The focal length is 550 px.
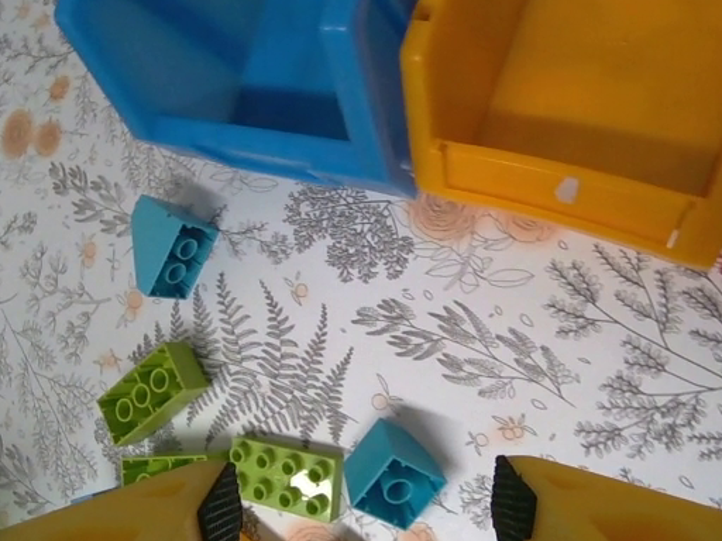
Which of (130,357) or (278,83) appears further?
(130,357)

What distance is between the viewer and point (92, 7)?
0.794ft

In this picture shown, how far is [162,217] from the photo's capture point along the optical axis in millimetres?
307

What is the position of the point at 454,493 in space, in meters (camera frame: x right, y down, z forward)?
(0.043, 0.103, 0.251)

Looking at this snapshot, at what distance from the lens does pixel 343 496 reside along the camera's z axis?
274 mm

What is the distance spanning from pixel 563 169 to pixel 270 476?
20.5 centimetres

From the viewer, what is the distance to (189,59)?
0.295 meters

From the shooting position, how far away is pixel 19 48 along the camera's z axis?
1.453ft

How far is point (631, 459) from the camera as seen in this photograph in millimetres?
222

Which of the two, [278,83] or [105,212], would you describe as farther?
[105,212]

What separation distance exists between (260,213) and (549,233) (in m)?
0.160

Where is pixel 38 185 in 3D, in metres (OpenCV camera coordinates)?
(-0.242, -0.064, 0.410)

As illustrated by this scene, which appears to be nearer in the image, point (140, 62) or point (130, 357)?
point (140, 62)

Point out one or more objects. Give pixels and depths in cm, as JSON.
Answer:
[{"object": "lime brick", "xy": [285, 479], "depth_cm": 27.9}, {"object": "orange-yellow bin", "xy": [553, 176], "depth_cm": 20.6}, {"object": "small blue brick", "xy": [395, 472], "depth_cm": 24.2}]

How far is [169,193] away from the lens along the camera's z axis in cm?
35.0

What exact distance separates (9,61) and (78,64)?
8.9 cm

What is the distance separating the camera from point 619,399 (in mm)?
226

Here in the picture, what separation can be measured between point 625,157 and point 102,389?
1.090 ft
